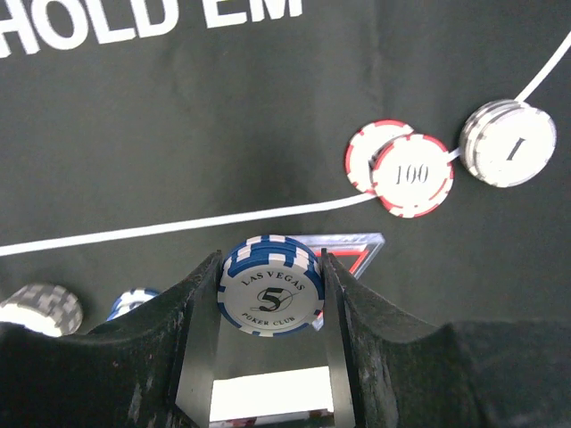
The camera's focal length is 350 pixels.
What's the distance from my viewpoint to the spot at pixel <181, 174>?
1. 18 cm
2. 8 cm
1
Depth ordering question: the spot at pixel <259, 20> in front of the spot at pixel <75, 324> relative to the camera?
1. No
2. Yes
2
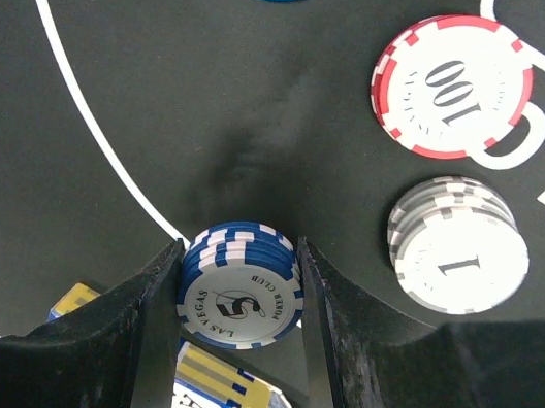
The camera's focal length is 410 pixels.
What's the distance from my viewpoint to the spot at pixel <20, 255>?
1. 19 cm
2. 3 cm
3. 6 cm
4. 10 cm
1
Depth ordering question: the spot at pixel <315, 245> in front of the spot at pixel <302, 371> relative to the camera?
1. Yes
2. No
2
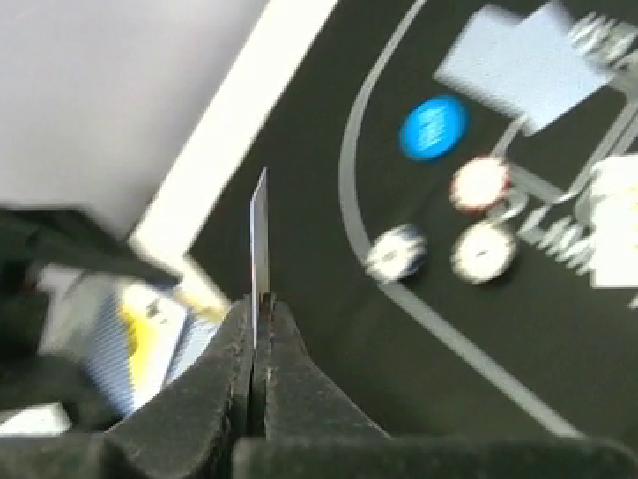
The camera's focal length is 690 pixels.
What's the distance from my viewpoint to the spot at pixel <201, 152>?
1. 76 cm
2. 132 cm
3. 43 cm
1
Depth ordering question: the spot at pixel <441, 414> in front of the spot at pixel <369, 131> relative to the camera?
1. Yes
2. No
1
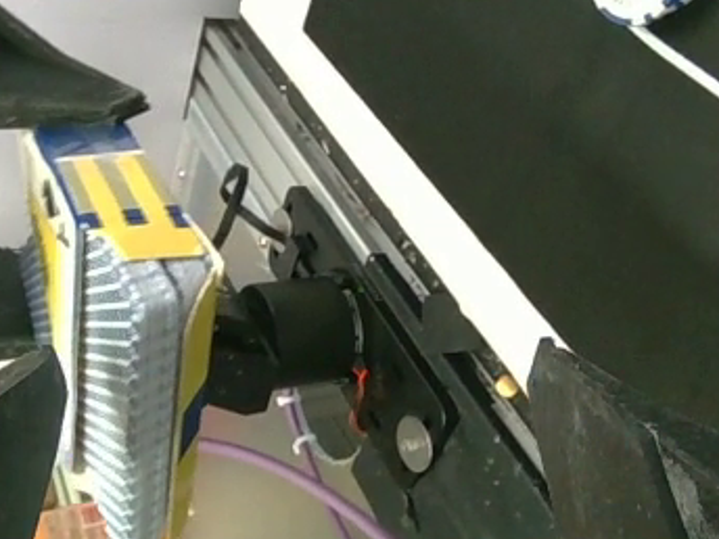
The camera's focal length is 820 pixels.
What's the distance from my viewpoint to the spot at pixel <341, 82>?
1. 27 cm
2. 48 cm
2
Depth ordering question: the spot at pixel <138, 32> in front of the spot at pixel <325, 356> relative to the camera?
1. No
2. Yes
1
